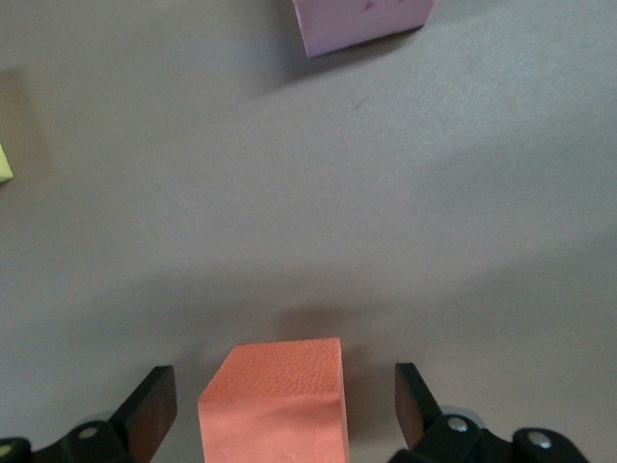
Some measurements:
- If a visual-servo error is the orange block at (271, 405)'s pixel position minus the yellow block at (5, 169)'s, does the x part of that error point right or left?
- Right.
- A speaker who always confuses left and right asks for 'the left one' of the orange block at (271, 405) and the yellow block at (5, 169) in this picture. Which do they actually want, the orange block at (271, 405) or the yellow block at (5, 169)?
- The orange block.
